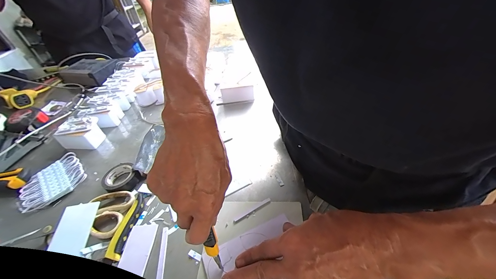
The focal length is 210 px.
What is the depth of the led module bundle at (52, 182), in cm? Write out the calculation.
Edges: (17, 206), (82, 164)
Real span ≈ 14.8 cm
Span in the image = √((82 − 17)² + (206 − 164)²) = 77 px
Depth = focal length × real span / span in the image = 210 × 14.8 / 77 = 40.4 cm
